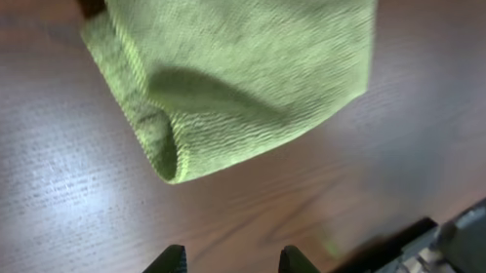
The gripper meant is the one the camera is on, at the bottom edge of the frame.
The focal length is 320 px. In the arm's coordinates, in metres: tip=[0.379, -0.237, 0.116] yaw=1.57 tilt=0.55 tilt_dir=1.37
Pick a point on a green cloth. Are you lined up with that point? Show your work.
Green cloth: at (230, 51)
Spot straight below the gripper: (140, 138)
Offset right in the image ≈ 0.048 m
Offset up in the image ≈ 0.038 m
Image right, in the arm's axes = (cos(yaw), sin(yaw)) = (cos(1.57), sin(1.57)) = (0.001, 1.000)
Image up, in the arm's axes = (-sin(yaw), cos(yaw)) = (-1.000, 0.001)
Move = offset right * image right + offset up * image up = 0.048 * (0.001, 1.000) + 0.038 * (-1.000, 0.001) = (-0.038, 0.048) m
Goal = tip + move = (0.379, -0.237) + (-0.038, 0.048) = (0.341, -0.189) m
Distance to move = sqrt((-0.038)^2 + 0.048^2) = 0.061 m
Lined up (within 0.02 m)? 0.061 >= 0.02, so no
